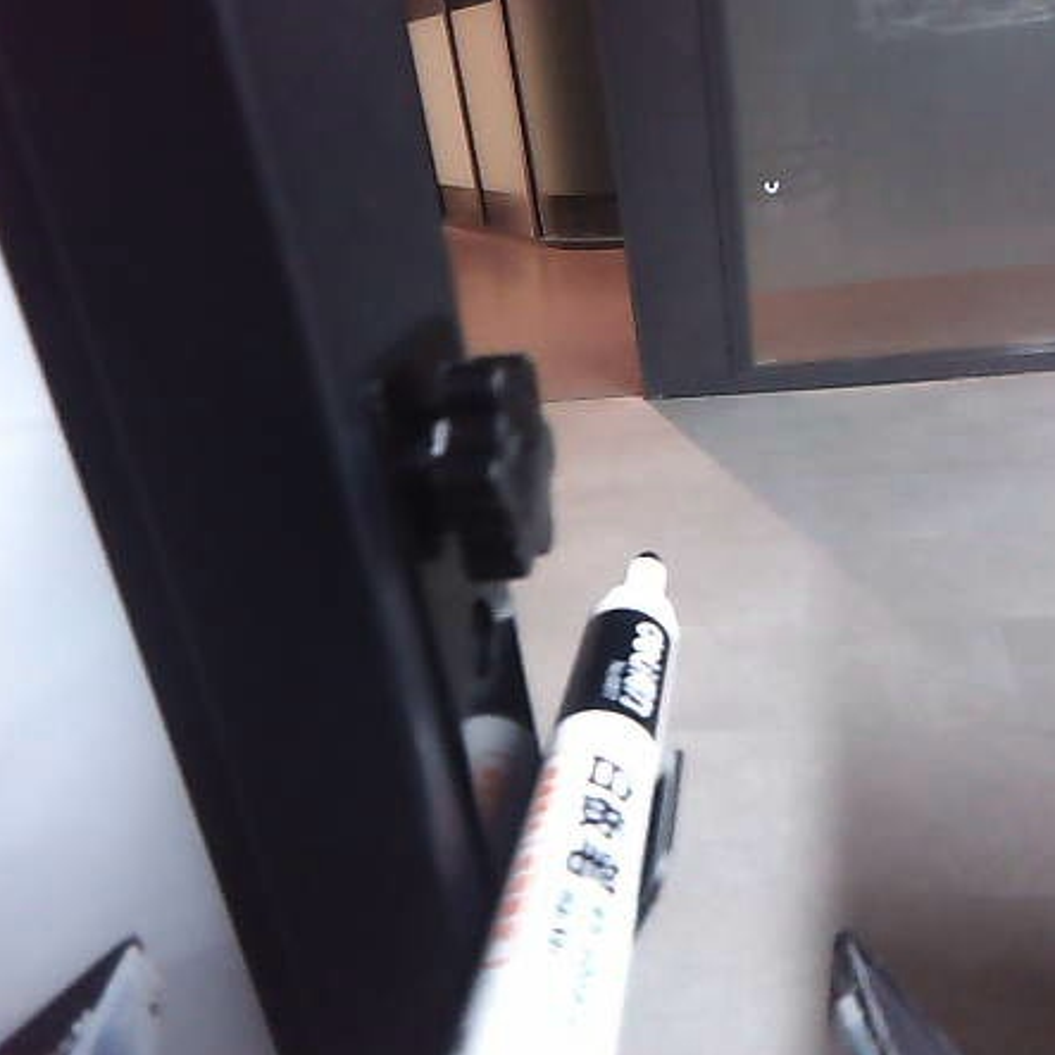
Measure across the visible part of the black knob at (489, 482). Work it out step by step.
Real size ≈ 2.4 cm
Edge pixels: (489, 358), (489, 579)
Size in the image = 579 - 358 = 221 px
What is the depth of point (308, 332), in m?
0.096
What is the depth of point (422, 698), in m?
0.114
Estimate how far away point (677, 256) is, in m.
2.744
